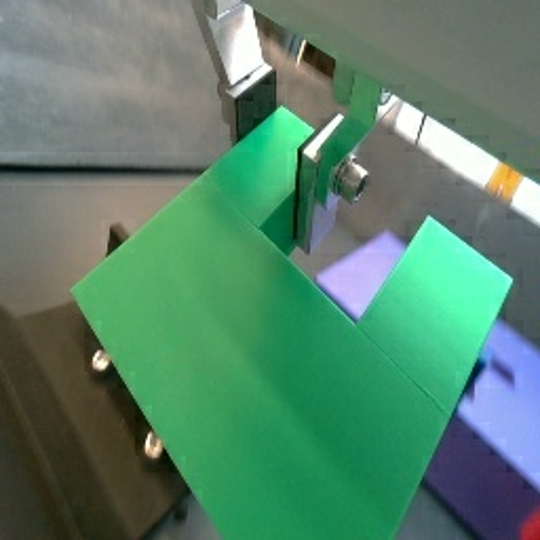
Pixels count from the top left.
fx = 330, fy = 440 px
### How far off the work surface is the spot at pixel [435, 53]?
Around 16.3 centimetres

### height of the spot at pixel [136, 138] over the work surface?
Around 2.7 centimetres

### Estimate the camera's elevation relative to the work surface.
Around 15.2 centimetres

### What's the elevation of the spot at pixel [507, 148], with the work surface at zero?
Around 15.7 centimetres

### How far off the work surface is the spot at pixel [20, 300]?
Around 0.0 centimetres

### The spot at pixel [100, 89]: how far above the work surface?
Around 5.5 centimetres

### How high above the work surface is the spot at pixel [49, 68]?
Around 6.1 centimetres

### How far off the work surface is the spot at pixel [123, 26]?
Around 10.4 centimetres

